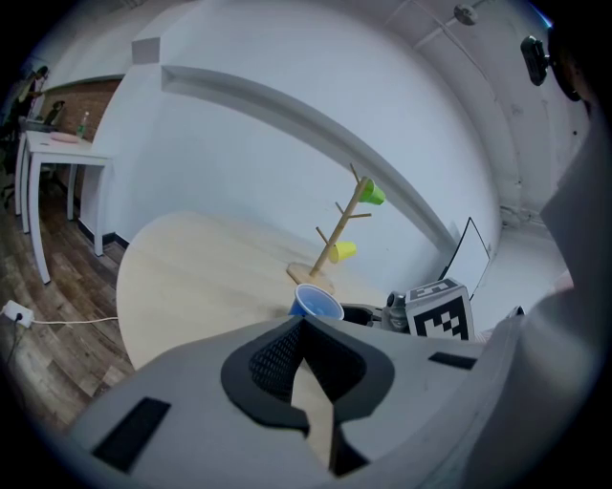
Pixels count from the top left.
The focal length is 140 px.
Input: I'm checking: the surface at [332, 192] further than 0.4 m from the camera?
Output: Yes
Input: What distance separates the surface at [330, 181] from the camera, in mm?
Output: 940
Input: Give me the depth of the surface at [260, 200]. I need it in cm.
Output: 89.3
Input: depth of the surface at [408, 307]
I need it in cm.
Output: 10.8
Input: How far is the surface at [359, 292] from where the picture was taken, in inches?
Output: 20.0
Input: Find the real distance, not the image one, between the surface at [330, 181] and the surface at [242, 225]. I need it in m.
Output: 0.655
